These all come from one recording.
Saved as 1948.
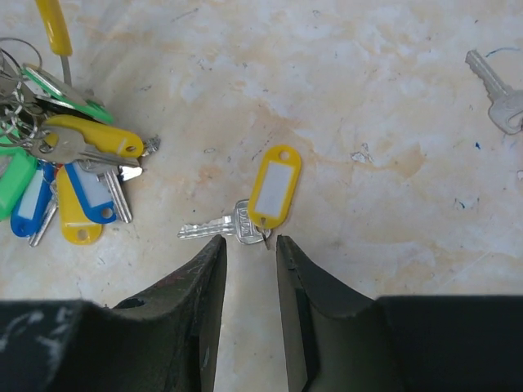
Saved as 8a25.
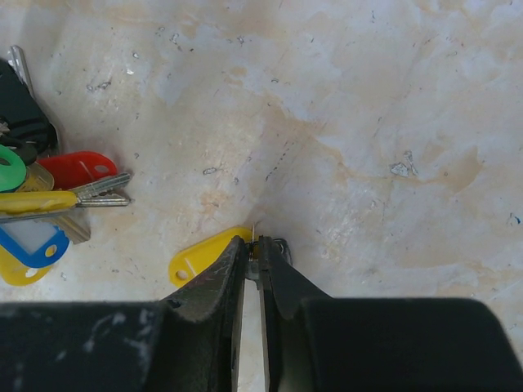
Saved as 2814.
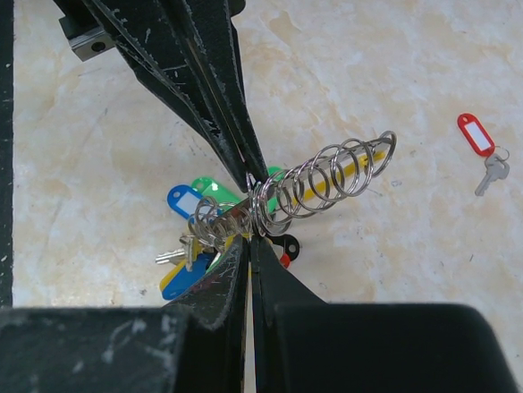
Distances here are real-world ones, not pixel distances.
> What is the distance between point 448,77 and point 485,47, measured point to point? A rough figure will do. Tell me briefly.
Point 448,77 and point 485,47 sit about 7 cm from each other.
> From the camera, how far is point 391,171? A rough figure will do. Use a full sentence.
Relative to the camera, point 391,171 sits at a depth of 32 cm.
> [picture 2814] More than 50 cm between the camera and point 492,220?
No
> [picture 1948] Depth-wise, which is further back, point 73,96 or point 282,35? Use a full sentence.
Depth comparison of point 73,96 and point 282,35: the farther is point 282,35.
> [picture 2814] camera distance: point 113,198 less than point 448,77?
Yes
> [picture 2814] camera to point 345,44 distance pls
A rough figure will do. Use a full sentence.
Seen from the camera, point 345,44 lies at a depth of 35 cm.
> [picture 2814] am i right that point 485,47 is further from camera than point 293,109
Yes
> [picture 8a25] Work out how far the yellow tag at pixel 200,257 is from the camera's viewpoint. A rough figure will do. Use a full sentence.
From the lens, the yellow tag at pixel 200,257 is about 15 cm away.
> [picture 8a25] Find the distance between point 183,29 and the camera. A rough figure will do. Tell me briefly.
From the lens, point 183,29 is about 14 cm away.
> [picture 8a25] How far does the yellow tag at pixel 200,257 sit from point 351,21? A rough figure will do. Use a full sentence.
From point 351,21 to the yellow tag at pixel 200,257 it is 12 cm.
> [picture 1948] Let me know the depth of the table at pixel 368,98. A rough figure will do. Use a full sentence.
The table at pixel 368,98 is at a depth of 18 cm.
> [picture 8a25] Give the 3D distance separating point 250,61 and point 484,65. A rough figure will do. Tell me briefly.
The straight-line distance between point 250,61 and point 484,65 is 10 cm.
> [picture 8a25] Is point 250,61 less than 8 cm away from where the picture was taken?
No
